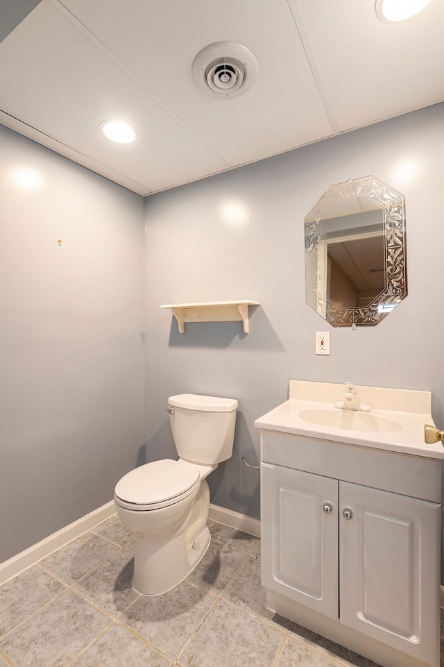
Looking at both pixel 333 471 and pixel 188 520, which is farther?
pixel 188 520

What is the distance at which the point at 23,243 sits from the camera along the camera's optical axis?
1.63 meters

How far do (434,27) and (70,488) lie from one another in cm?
270

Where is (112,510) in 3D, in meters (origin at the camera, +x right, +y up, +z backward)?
(-0.75, -1.20, -2.11)

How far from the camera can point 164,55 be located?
3.84 ft

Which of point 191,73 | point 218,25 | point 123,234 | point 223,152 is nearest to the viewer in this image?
point 218,25

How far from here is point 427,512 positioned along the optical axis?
1.03 metres

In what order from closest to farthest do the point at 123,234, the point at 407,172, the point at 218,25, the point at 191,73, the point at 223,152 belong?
the point at 218,25 → the point at 191,73 → the point at 407,172 → the point at 223,152 → the point at 123,234

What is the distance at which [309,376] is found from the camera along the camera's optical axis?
1.73 m

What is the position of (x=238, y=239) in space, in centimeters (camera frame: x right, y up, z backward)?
(10, 59, -196)

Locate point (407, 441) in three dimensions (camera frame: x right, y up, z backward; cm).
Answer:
(65, -37, -108)

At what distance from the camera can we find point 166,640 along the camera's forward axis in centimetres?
123

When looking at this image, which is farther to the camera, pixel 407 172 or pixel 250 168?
pixel 250 168

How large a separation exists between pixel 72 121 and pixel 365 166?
148 cm

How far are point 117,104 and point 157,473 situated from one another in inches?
70.9

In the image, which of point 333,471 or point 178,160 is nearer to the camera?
point 333,471

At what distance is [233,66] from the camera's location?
1.22 metres

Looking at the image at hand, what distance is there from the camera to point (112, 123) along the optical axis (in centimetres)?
154

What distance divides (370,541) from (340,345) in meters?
0.87

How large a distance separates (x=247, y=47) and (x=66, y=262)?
1.39 metres

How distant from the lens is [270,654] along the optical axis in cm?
119

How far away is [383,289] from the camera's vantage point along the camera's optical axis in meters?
1.53

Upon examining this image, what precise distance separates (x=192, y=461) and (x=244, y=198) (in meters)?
1.64
